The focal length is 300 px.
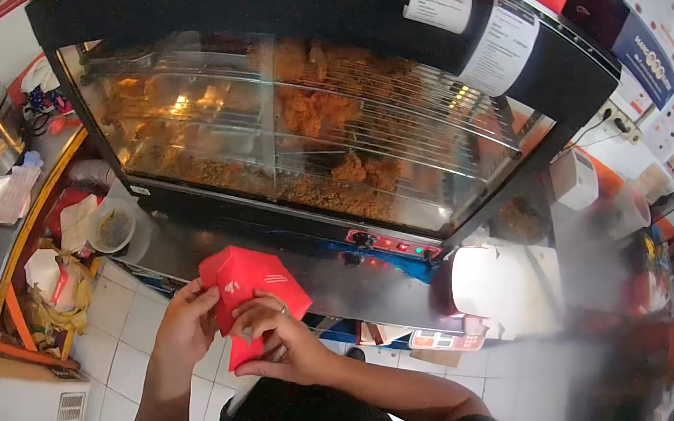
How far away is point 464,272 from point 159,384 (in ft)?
2.339

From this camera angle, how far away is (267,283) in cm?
39.8

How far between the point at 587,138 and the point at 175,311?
4.960ft

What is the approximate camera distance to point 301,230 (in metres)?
0.701

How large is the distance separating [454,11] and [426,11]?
0.088 ft

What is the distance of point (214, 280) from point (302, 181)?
1.217 feet

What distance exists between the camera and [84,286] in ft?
3.343

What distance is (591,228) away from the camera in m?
0.991

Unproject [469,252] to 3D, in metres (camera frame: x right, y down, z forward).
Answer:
(0.362, 0.111, 0.745)

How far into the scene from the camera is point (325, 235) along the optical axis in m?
0.700

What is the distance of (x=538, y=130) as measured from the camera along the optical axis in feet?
1.213

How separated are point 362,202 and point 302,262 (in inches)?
10.37

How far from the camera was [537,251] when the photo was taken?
0.840 metres

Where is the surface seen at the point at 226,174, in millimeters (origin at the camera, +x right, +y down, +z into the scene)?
(-254, -85, 647)

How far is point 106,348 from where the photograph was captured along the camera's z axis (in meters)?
1.156

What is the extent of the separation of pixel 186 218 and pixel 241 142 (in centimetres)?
29.0

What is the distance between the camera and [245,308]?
0.317 m

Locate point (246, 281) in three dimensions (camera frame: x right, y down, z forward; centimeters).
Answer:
(-11.6, 9.2, 36.1)
